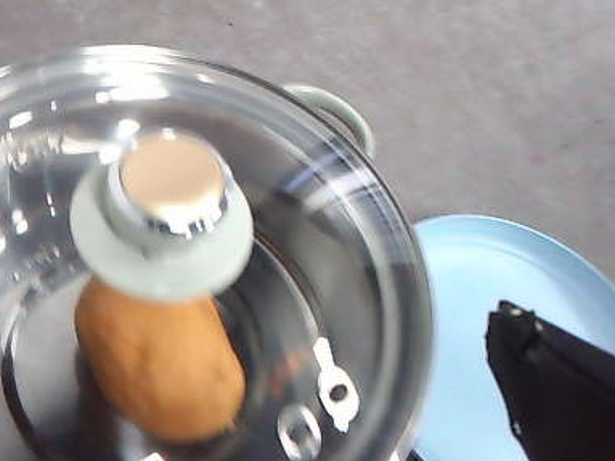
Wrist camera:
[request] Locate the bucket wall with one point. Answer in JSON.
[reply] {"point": null}
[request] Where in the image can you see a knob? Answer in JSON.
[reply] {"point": [162, 214]}
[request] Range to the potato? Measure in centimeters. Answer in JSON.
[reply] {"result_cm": 31.6}
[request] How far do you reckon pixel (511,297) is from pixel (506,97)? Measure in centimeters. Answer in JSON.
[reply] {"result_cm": 20.3}
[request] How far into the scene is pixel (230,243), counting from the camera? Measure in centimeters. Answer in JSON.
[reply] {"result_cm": 28.0}
